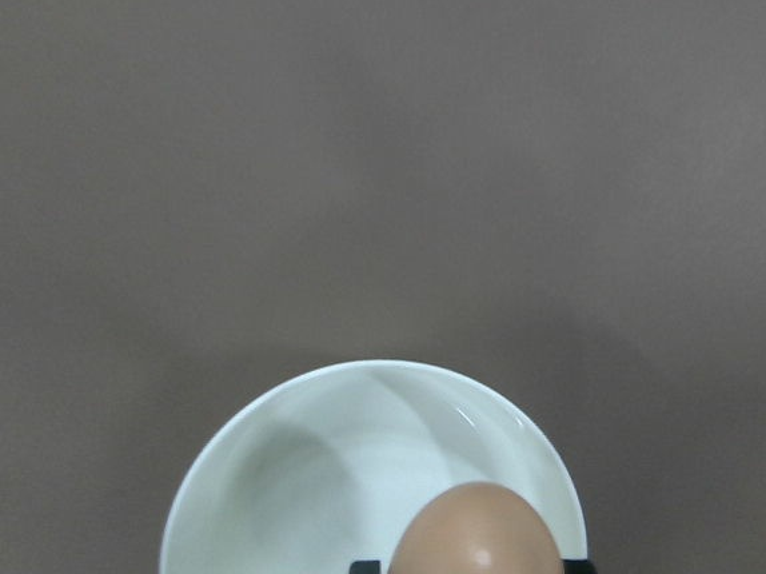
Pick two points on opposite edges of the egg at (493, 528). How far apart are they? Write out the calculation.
Actual span ≈ 3.6 cm
Edge pixels: (407, 528), (547, 528)
Span in the image = 547 - 407 = 140 px
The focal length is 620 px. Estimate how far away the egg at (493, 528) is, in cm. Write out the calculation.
Depth = focal length × actual span / span in the image = 620 × 3.6 / 140 = 15.9 cm
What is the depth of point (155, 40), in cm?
18.5
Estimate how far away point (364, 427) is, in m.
0.191
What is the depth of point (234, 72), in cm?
18.8
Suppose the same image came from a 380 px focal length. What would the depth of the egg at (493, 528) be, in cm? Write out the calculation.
Depth = focal length × actual span / span in the image = 380 × 3.6 / 140 = 9.8 cm
